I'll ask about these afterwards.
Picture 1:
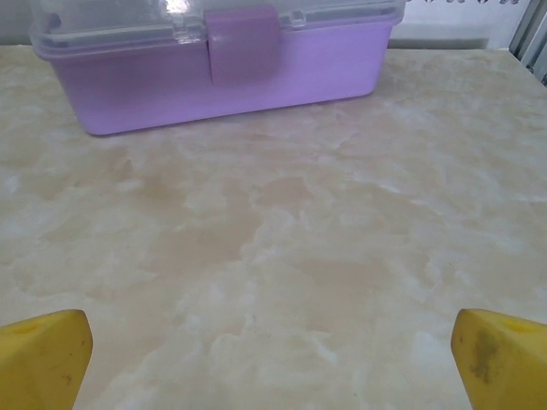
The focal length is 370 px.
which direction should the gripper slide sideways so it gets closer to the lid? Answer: Left.
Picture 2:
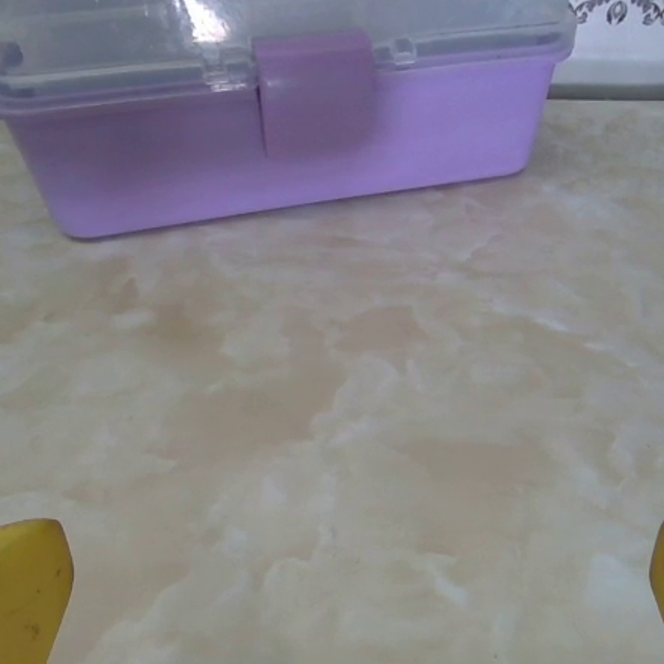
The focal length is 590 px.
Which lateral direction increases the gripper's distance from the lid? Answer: Right.
